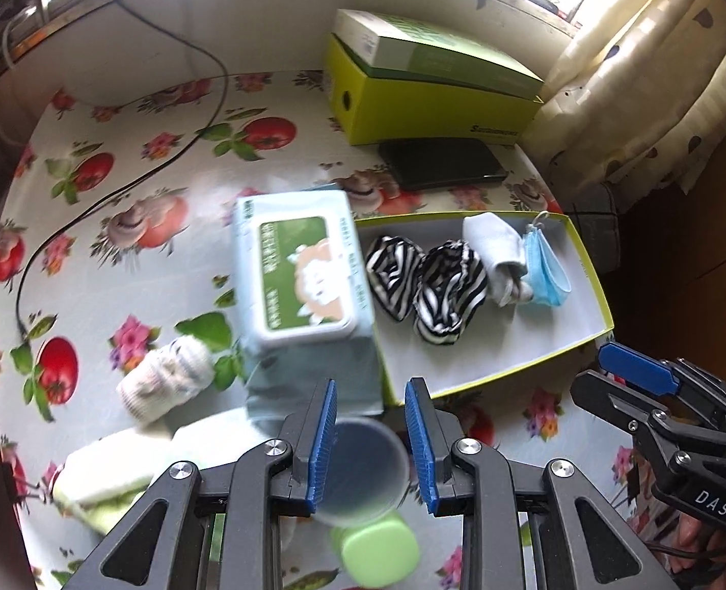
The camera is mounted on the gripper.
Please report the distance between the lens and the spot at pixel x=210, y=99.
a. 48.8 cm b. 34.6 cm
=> b
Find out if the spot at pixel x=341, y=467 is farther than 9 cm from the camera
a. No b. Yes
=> b
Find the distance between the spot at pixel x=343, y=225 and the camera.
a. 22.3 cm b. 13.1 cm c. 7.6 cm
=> a
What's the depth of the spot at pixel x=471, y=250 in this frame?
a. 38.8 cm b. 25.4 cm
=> b
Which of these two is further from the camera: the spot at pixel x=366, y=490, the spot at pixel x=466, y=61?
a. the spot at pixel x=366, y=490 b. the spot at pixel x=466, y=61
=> b
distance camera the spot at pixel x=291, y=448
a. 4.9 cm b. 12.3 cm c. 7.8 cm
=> c
